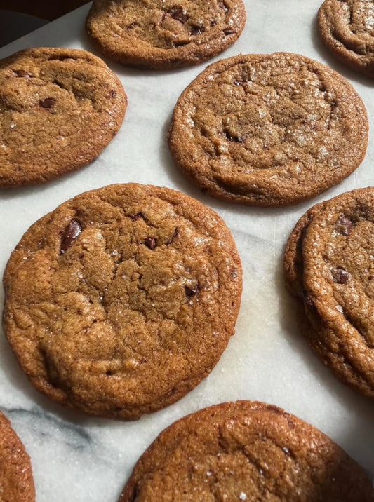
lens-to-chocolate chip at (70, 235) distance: 10.3 inches
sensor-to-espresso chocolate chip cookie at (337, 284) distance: 9.8 inches
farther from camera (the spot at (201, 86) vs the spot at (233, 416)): the spot at (201, 86)
